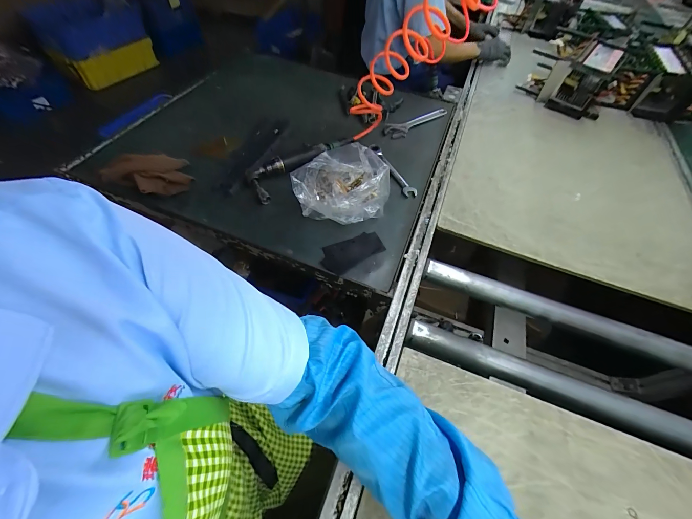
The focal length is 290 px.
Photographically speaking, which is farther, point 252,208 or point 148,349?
point 252,208

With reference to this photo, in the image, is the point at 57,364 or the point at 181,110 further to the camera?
the point at 181,110

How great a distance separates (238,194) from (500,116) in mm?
851

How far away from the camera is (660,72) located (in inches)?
35.68

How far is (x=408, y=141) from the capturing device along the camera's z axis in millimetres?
816

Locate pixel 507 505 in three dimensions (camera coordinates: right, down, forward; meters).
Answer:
(0.136, 0.207, 0.248)

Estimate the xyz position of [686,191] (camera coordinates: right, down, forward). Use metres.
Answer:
(0.883, -0.176, 0.765)

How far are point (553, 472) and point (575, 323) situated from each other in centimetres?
28.3

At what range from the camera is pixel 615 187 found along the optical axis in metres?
0.766

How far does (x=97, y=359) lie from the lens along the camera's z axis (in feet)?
0.504

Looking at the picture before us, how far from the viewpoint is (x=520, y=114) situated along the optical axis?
3.137ft

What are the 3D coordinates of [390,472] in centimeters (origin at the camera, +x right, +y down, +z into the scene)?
(3.9, 18.4, 25.4)

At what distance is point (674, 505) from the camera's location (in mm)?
396

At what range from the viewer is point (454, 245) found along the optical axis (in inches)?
46.29

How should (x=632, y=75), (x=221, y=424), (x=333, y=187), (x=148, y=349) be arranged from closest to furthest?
(x=148, y=349), (x=221, y=424), (x=333, y=187), (x=632, y=75)

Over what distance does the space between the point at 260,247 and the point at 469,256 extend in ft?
2.672

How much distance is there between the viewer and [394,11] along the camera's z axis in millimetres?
1098

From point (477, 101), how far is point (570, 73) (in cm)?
27.3

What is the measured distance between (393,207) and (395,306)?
0.771 feet

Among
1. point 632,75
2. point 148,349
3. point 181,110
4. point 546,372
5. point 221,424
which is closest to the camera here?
point 148,349

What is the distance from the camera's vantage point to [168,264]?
0.194 metres

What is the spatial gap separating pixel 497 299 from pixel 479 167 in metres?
0.395

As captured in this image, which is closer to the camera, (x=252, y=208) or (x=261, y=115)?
(x=252, y=208)
